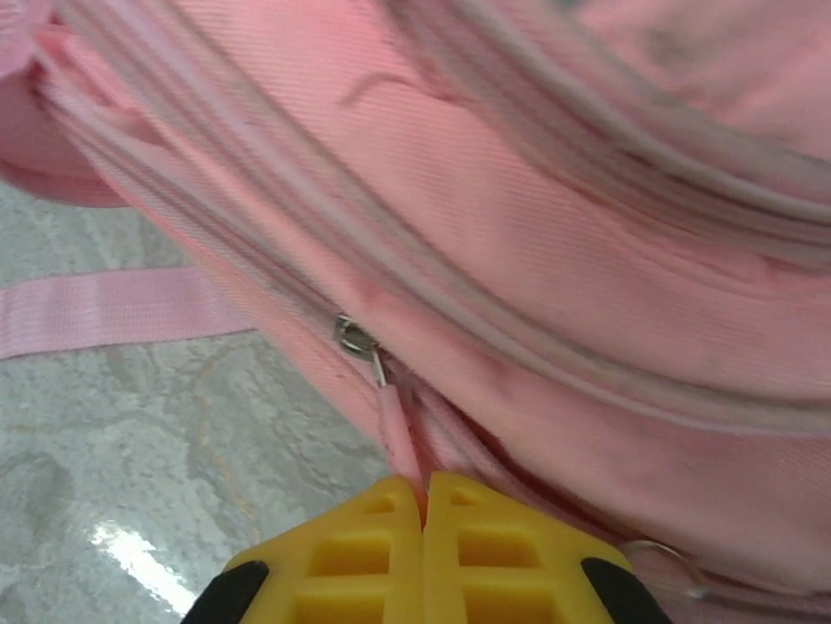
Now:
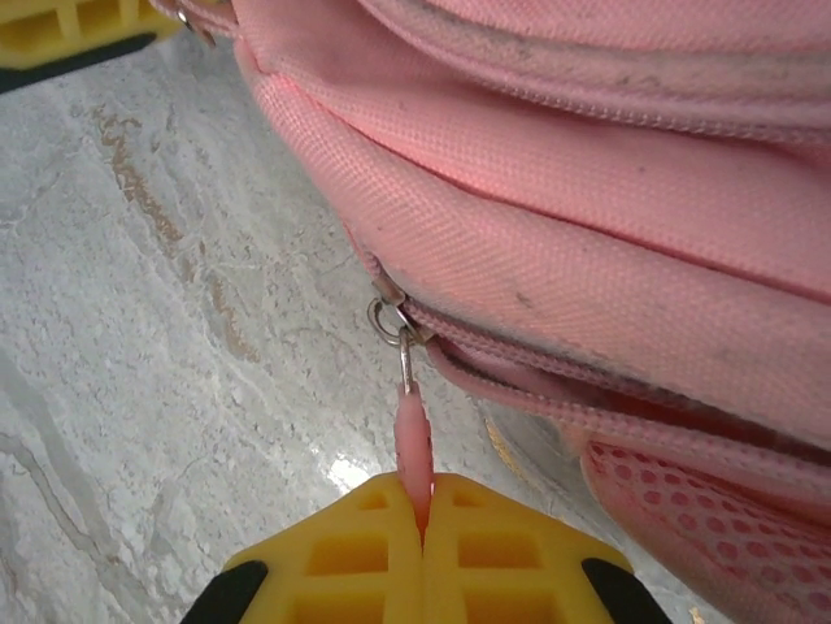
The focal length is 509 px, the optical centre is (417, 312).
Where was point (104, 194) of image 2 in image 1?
out of view
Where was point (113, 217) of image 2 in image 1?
out of view
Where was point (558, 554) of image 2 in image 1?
on the gripper
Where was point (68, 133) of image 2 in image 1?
out of view
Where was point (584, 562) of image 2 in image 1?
on the gripper
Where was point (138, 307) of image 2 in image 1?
out of view
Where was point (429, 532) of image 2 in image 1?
on the gripper
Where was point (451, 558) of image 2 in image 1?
on the gripper
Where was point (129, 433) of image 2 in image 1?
out of view
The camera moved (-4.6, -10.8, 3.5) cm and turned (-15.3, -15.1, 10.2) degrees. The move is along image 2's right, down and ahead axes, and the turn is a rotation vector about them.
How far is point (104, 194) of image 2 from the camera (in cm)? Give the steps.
In image 1: out of view, so can't triangulate
Estimated depth ≈ 19.3 cm
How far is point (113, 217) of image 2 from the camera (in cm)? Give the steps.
In image 1: out of view, so can't triangulate
Estimated depth ≈ 19.1 cm
